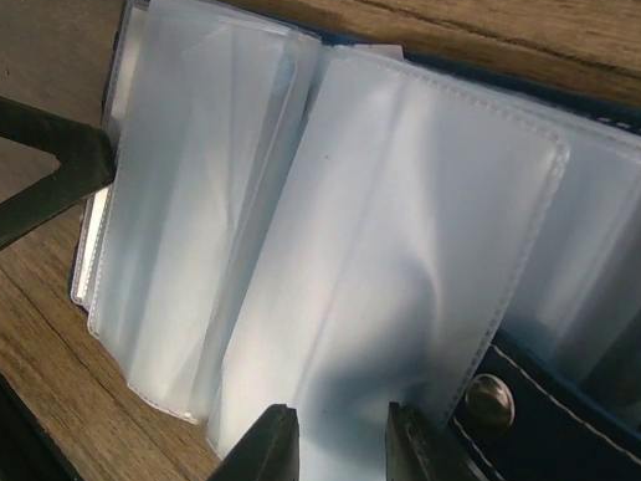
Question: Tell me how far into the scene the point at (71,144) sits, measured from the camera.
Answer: 136 millimeters

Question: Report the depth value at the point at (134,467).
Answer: 158 millimeters

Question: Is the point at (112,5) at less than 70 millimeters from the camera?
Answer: nope

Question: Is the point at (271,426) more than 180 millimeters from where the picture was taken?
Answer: nope

